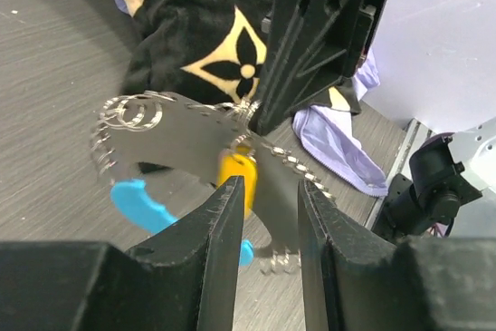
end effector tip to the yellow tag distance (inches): 2.4
